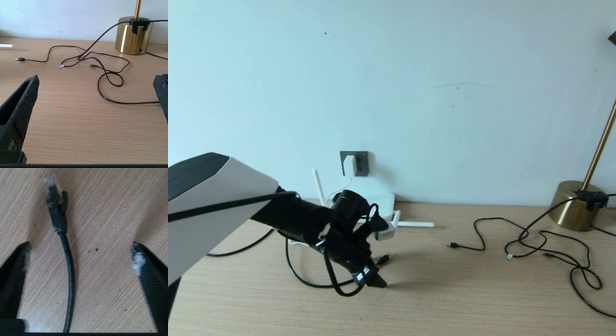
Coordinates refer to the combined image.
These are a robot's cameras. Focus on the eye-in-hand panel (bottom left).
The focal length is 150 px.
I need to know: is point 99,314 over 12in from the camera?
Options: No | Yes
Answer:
No
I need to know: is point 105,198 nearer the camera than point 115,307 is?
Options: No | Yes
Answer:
Yes
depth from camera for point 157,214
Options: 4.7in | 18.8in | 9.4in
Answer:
4.7in
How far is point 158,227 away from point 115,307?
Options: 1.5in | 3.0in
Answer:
3.0in
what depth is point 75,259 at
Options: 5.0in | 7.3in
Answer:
5.0in
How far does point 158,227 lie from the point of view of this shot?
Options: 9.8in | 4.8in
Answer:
4.8in
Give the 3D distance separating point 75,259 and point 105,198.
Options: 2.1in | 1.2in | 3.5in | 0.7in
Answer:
2.1in
